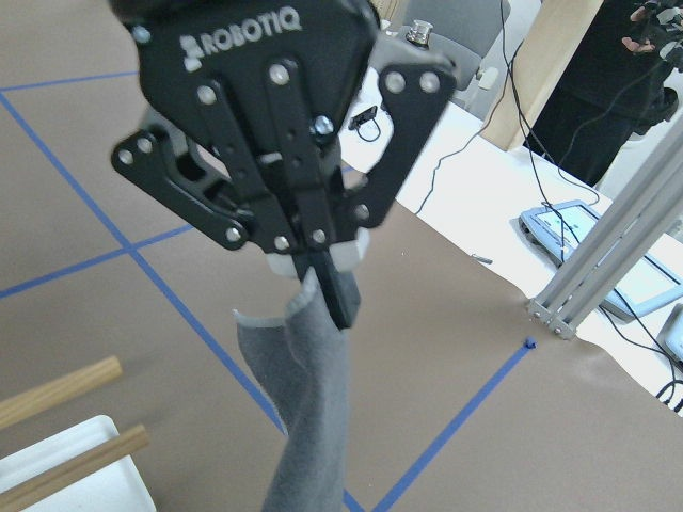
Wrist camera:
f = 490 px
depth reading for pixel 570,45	1.136 m
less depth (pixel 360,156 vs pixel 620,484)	Pixel 620,484
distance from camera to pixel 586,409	0.586 m
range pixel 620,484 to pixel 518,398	0.131 m
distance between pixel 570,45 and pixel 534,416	0.934 m
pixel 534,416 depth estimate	0.559 m
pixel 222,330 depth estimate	0.539 m
